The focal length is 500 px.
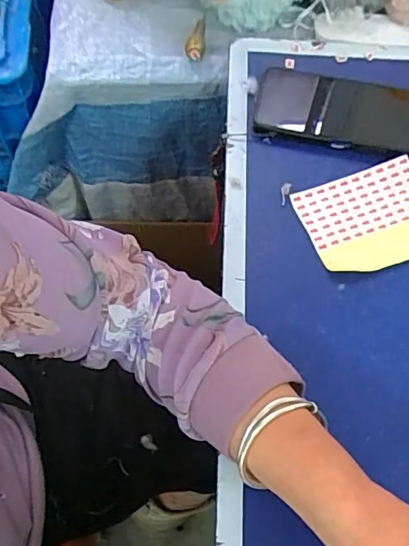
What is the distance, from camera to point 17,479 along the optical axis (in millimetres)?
417

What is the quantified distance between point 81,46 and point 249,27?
18.4 centimetres

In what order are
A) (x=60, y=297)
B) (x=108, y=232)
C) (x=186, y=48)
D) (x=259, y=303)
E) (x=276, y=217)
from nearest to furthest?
(x=60, y=297) < (x=108, y=232) < (x=259, y=303) < (x=276, y=217) < (x=186, y=48)

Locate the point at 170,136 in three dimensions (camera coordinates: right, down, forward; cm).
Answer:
(-3.8, -15.5, 64.0)

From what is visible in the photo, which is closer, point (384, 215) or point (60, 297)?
point (60, 297)

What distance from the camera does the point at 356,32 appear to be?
0.597 metres

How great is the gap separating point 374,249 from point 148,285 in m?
0.214

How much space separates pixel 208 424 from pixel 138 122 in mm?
396

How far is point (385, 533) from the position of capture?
0.234 m

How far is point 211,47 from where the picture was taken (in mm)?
623

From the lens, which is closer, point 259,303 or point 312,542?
point 312,542

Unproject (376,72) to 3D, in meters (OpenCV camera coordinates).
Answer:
(0.178, -0.199, 0.555)

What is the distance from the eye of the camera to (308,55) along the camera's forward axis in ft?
1.864

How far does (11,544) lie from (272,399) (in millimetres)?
266

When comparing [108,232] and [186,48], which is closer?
[108,232]

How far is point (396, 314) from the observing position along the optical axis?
0.418 metres

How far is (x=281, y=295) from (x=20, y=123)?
400 mm

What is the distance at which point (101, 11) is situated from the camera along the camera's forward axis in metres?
0.620

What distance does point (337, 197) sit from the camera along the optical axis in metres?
0.481

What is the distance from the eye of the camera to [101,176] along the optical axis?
27.47 inches

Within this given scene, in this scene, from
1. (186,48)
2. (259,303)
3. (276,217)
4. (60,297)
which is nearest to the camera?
(60,297)

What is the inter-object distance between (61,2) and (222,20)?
0.174 metres

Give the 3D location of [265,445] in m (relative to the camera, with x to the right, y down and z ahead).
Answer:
(0.038, 0.107, 0.295)
